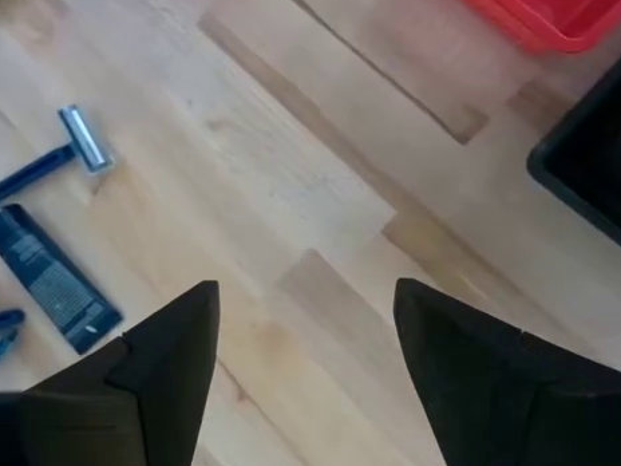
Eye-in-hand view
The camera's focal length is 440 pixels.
[request] What distance separates the stick at pixel column 38, row 166 from the camera (inches)?
[reply] 10 inches
[request] What's the 3D distance the stick at pixel column 38, row 166 to pixel column 344, row 253 (inches)?
[reply] 8 inches
[request] what depth is the tube at pixel column 51, row 277 at
(Unit: inches)
[reply] 10 inches
[request] Which is closer: pixel column 593, row 50, pixel column 185, row 19?
[reply] pixel column 593, row 50
